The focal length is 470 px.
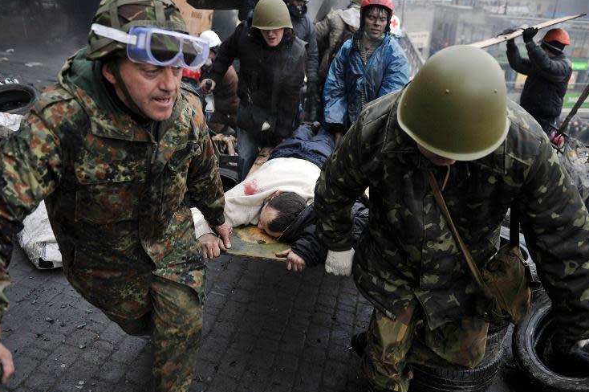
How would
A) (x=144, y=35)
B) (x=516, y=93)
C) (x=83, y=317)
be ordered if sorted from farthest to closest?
(x=516, y=93) > (x=83, y=317) > (x=144, y=35)

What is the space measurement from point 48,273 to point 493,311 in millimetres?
3412

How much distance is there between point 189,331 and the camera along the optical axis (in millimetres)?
2422

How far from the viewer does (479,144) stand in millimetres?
1850

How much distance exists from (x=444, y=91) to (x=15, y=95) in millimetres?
6564

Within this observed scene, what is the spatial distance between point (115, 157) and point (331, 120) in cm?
291

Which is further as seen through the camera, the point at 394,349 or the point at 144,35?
the point at 394,349

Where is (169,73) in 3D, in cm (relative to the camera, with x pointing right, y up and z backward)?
(-52, 51, -197)

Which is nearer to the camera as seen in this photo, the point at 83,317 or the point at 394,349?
the point at 394,349

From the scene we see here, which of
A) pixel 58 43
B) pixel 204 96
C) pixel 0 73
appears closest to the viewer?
pixel 204 96

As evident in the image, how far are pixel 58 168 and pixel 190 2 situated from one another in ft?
24.9

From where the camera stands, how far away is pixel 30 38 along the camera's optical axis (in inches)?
401

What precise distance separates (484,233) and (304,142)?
94.5 inches

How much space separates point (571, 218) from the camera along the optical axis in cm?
204

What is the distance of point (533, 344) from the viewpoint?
3072mm

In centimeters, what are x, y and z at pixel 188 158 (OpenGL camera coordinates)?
(-52, 18, -231)

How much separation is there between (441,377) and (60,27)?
10.9m

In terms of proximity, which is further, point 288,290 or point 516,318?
point 288,290

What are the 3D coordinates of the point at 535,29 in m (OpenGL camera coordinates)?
(2.74, 1.89, -5.37)

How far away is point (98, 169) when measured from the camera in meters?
1.99

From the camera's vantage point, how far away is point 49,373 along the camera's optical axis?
9.72ft

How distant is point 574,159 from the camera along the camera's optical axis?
504 cm

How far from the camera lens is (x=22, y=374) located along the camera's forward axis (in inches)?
116
